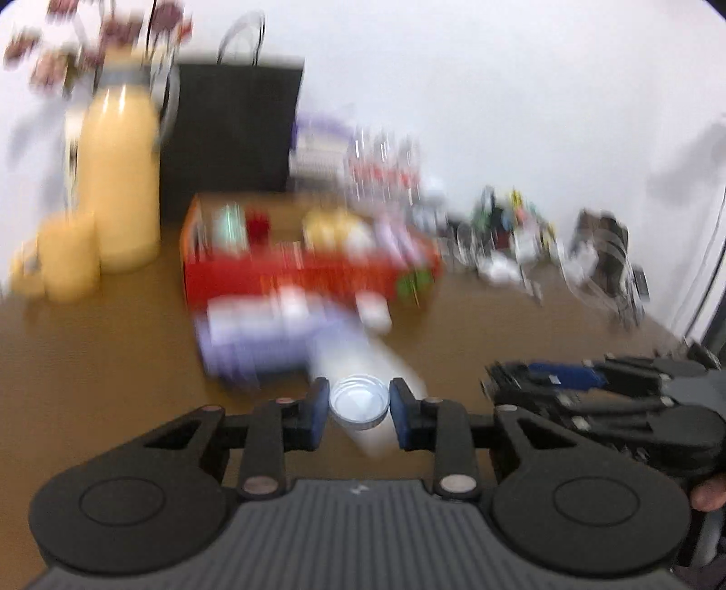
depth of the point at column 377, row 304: 428 mm
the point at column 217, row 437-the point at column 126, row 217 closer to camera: The point at column 217, row 437
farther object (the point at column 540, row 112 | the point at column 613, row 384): The point at column 540, row 112
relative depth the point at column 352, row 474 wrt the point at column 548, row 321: -291 mm
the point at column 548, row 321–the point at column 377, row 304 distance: 311 mm
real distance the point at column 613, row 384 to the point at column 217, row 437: 246 mm
